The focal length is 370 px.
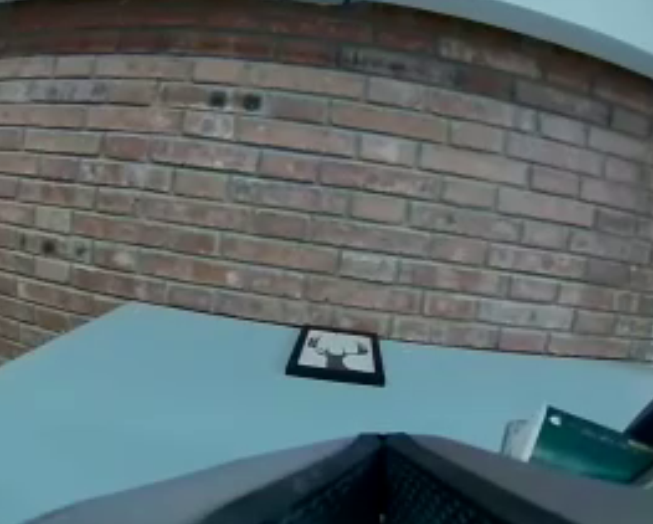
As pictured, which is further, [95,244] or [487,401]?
[95,244]

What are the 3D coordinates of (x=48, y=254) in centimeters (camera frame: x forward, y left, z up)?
(80.1, 65.3, 1.6)

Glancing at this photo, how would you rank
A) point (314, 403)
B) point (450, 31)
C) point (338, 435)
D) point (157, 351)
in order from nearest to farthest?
point (338, 435) → point (314, 403) → point (157, 351) → point (450, 31)

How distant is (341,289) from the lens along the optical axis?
2.472 feet

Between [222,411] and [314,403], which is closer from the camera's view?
[222,411]

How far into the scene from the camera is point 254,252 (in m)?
0.76

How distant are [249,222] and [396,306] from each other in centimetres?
34.0

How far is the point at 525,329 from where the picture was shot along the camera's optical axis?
0.73 metres

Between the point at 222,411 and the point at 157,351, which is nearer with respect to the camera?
the point at 222,411

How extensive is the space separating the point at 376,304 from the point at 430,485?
0.67 meters

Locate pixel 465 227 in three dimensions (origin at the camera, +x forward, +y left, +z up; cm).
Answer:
(71.4, -27.7, 7.0)

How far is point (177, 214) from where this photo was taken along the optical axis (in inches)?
29.97

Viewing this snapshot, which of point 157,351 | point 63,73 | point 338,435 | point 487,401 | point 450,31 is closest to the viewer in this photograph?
point 338,435

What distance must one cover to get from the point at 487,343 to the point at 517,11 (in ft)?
2.17

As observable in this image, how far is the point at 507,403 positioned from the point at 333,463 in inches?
21.25

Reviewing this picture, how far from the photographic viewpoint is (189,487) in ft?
0.25

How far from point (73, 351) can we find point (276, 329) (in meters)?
0.36

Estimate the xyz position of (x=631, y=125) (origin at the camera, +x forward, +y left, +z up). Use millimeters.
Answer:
(643, -673, 312)

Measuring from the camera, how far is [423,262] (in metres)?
0.73

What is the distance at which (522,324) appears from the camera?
2.397ft

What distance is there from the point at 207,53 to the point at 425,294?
26.27 inches

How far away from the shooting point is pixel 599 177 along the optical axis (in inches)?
26.37

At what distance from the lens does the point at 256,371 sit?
22.29 inches
